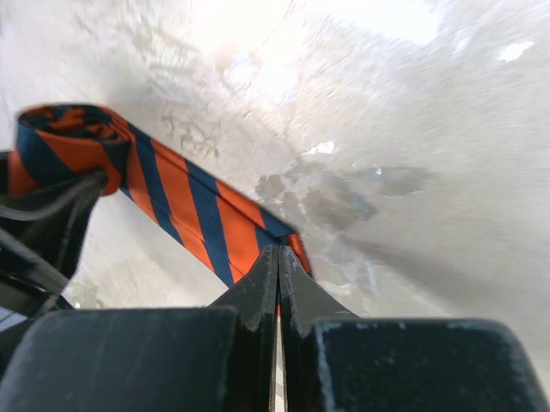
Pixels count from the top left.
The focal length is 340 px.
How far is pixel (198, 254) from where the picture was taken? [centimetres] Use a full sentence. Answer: Pixel (198, 254) lies at roughly 23.7 centimetres from the camera.
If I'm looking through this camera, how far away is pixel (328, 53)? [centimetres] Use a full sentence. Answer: The camera is separated from pixel (328, 53) by 15.0 centimetres.
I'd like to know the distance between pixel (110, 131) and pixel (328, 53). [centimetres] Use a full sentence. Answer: distance from pixel (110, 131) to pixel (328, 53) is roughly 16.9 centimetres
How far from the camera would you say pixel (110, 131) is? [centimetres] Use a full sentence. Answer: The camera is separated from pixel (110, 131) by 23.9 centimetres.
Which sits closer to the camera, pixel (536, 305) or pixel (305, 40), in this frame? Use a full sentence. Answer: When pixel (536, 305) and pixel (305, 40) are compared by distance to the camera, the closer is pixel (536, 305).
